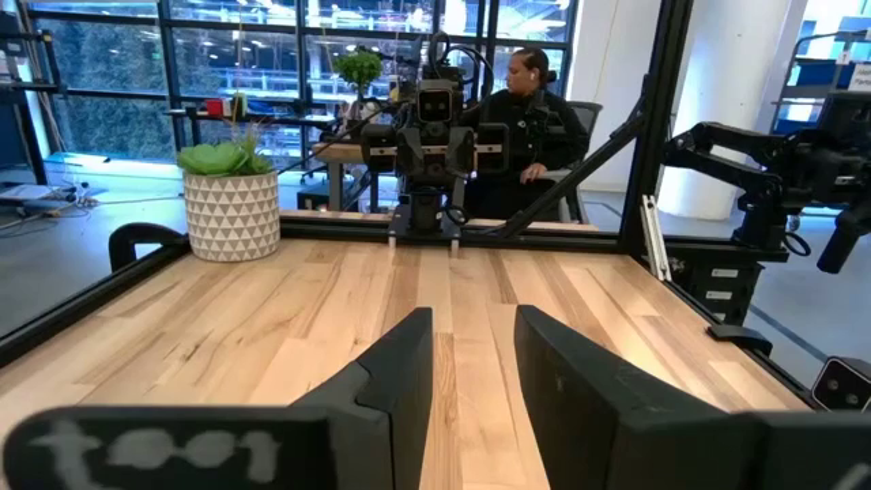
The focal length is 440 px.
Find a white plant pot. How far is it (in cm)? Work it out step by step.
Pixel: (232, 203)
Edge pixels: (231, 177), (233, 260)
Apparent span = √((233 - 231)² + (260 - 177)²) = 83 px
Actual span ≈ 12.2 cm
Distance from the camera = focal length · actual span / apparent span = 440 · 12.2 / 83 = 64.7 cm
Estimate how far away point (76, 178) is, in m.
3.963
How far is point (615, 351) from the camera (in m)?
0.472
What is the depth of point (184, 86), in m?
3.909
